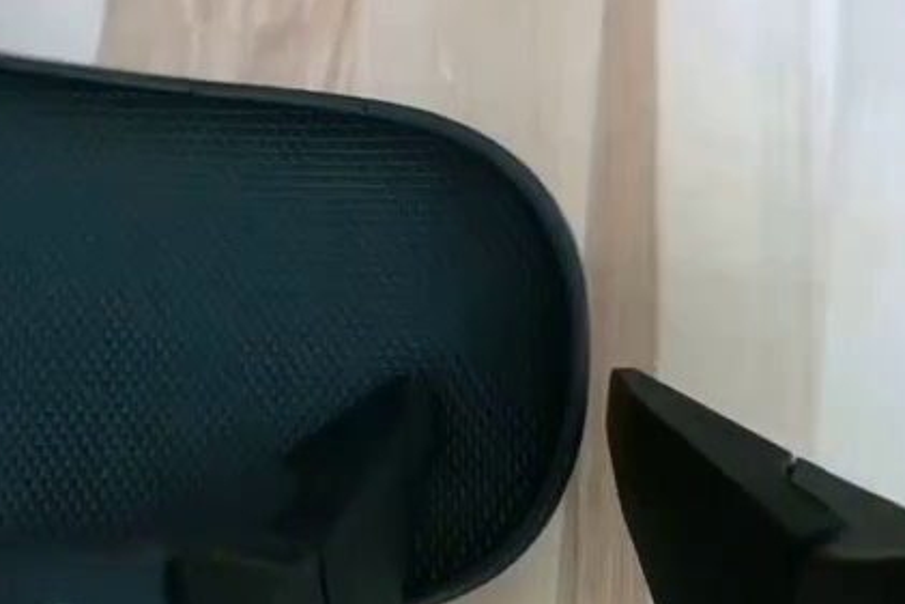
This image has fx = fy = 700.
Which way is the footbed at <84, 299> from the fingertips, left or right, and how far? Left: 6.2 cm.
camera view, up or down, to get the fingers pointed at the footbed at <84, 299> Up.
